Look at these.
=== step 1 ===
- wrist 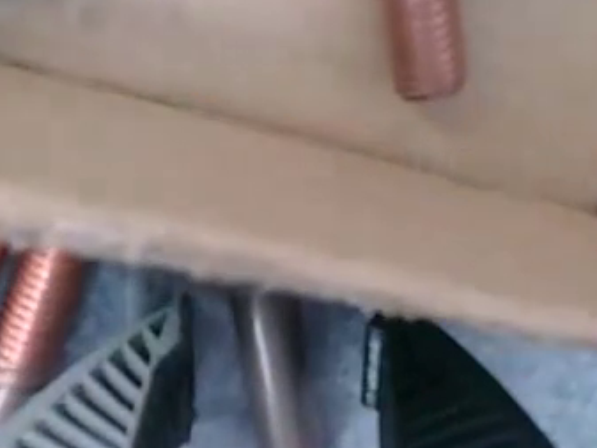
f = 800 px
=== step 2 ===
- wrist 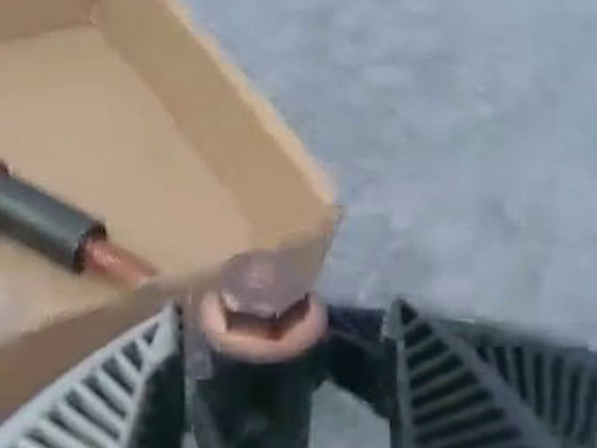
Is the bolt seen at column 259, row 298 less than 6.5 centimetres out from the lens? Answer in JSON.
{"result": false}
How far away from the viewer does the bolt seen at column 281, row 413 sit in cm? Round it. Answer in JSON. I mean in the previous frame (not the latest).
{"result_cm": 12}
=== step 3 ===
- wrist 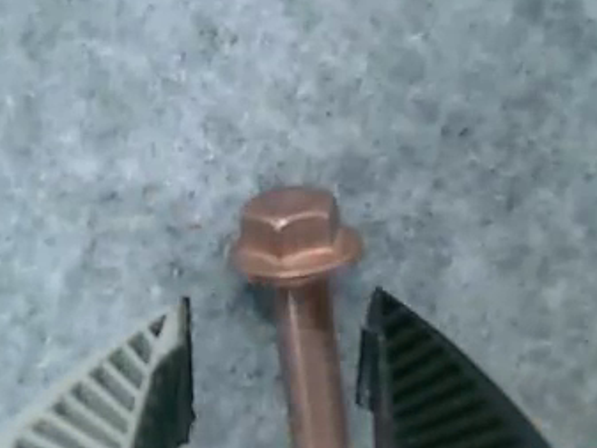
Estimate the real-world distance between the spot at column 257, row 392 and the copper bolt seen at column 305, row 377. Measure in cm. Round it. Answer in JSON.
{"result_cm": 1}
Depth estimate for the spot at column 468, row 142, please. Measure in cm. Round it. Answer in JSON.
{"result_cm": 13}
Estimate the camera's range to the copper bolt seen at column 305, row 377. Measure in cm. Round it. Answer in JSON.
{"result_cm": 12}
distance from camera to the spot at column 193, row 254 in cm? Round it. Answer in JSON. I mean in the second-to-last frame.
{"result_cm": 31}
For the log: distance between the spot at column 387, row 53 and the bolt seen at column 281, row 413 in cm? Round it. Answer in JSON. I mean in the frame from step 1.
{"result_cm": 5}
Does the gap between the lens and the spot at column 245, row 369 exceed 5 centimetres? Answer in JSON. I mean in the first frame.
{"result": true}
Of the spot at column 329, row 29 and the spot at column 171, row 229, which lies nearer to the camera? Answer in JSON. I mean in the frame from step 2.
{"result": "spot at column 171, row 229"}
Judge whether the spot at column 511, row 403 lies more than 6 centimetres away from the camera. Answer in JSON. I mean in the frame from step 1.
{"result": true}
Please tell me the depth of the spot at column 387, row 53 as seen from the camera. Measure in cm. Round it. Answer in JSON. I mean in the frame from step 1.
{"result_cm": 12}
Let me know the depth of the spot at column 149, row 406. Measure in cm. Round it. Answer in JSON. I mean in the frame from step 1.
{"result_cm": 10}
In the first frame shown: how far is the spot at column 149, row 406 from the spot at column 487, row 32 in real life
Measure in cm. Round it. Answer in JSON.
{"result_cm": 7}
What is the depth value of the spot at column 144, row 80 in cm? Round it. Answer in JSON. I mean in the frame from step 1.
{"result_cm": 11}
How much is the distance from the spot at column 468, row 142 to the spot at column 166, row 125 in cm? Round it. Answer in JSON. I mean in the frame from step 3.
{"result_cm": 5}
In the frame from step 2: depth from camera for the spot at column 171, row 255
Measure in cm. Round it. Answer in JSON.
{"result_cm": 31}
